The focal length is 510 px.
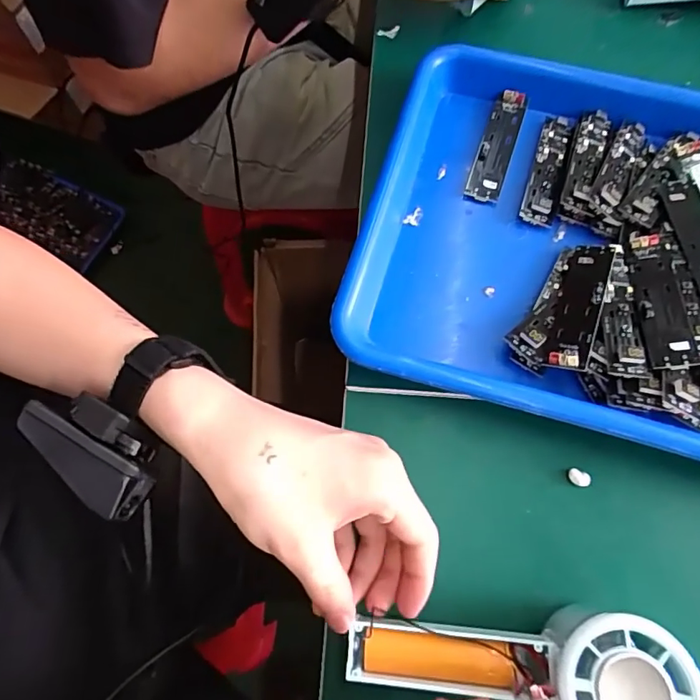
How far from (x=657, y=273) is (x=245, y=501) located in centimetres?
27.7

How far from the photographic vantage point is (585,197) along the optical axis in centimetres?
33.3

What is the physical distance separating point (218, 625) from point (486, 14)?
0.512m

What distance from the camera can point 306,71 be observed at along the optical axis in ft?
1.861

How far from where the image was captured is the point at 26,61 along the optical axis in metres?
1.065

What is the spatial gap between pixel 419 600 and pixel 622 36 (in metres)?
0.468

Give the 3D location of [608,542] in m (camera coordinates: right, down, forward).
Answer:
(0.146, 0.109, 0.288)

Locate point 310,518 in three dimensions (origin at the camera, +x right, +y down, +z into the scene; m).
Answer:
(-0.018, 0.076, 0.230)

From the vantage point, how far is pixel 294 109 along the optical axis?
21.77 inches

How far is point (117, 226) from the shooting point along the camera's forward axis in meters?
1.231

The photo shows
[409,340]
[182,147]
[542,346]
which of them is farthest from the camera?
[182,147]

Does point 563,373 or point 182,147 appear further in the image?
point 182,147

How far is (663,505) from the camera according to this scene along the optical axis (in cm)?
29.5

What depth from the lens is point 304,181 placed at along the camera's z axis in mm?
596

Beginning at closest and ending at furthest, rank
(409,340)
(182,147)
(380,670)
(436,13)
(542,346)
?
(380,670)
(542,346)
(409,340)
(436,13)
(182,147)

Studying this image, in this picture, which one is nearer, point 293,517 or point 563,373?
point 293,517

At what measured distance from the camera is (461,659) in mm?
247

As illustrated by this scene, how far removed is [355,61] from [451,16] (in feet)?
0.606

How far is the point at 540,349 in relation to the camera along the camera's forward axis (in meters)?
0.298

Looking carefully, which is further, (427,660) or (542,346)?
(542,346)

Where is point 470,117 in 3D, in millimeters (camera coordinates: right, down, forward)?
(90, -174, 382)

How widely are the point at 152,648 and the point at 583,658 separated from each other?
0.254m

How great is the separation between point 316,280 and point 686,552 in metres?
0.565
